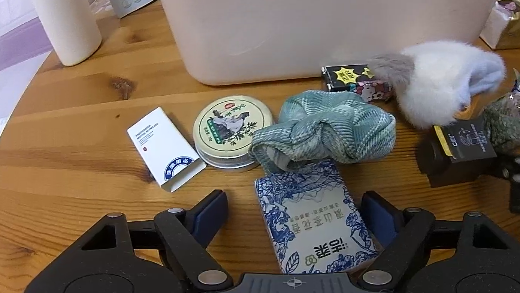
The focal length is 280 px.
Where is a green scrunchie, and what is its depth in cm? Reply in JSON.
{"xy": [322, 130], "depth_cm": 11.9}
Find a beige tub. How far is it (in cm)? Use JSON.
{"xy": [318, 7], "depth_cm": 16.2}
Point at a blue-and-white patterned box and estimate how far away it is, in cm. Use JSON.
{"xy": [315, 221], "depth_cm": 13.2}
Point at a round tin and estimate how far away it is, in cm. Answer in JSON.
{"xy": [232, 127], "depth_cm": 17.1}
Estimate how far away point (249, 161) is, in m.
0.164
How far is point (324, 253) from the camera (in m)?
0.122
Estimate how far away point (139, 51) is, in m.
0.262
